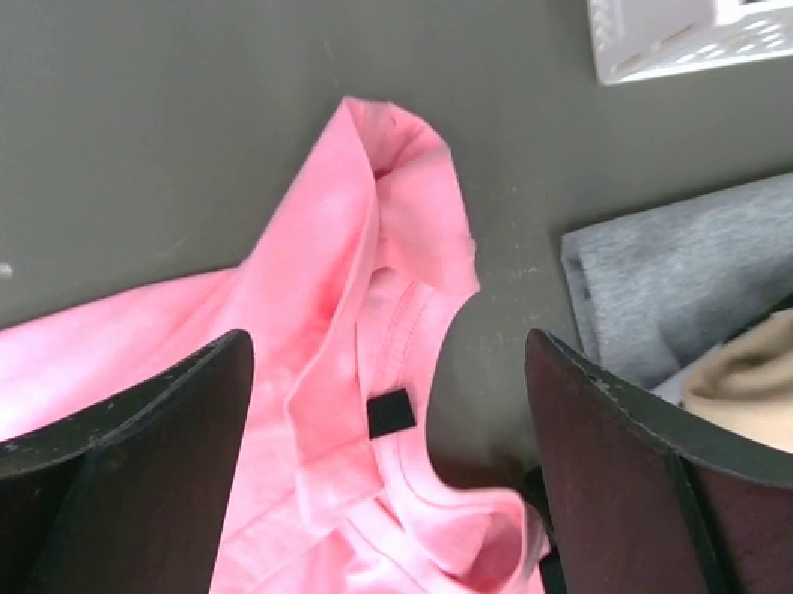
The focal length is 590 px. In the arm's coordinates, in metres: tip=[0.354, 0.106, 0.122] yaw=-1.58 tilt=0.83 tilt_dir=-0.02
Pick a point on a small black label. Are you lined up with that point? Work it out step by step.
Small black label: at (390, 412)
Going straight down, the gripper lands at: (387, 302)
Gap right in the image ≈ 0.001 m
Gap up in the image ≈ -0.045 m
Image right, in the arm's axes = (cos(yaw), sin(yaw)) = (cos(-1.58), sin(-1.58)) = (-0.009, -1.000)
Image up, in the arm's axes = (-sin(yaw), cos(yaw)) = (1.000, -0.009)
Move = gap right · image right + gap up · image up = 0.001 · (-0.009, -1.000) + (-0.045) · (1.000, -0.009) = (-0.045, -0.001) m
Target = tip + move = (0.354, 0.106) + (-0.045, -0.001) = (0.309, 0.105) m
Distance to move = √((-0.045)² + (-0.001)²) = 0.045 m
Lined up (within 0.02 m)? 0.045 ≥ 0.02, so no
